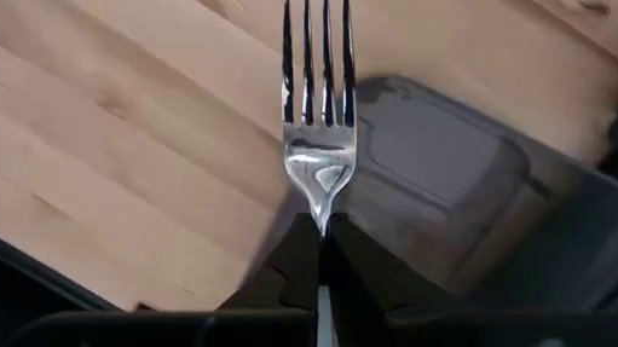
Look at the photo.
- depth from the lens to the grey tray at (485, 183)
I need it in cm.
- It's roughly 24.2 cm from the lens.
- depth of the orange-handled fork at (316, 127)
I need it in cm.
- It's roughly 11.1 cm from the lens.
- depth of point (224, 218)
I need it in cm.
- It's roughly 27.0 cm from the lens.
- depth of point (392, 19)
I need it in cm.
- It's roughly 21.4 cm from the lens.
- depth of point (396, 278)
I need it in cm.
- It's roughly 7.1 cm from the lens.
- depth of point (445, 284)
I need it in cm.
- It's roughly 27.1 cm from the lens.
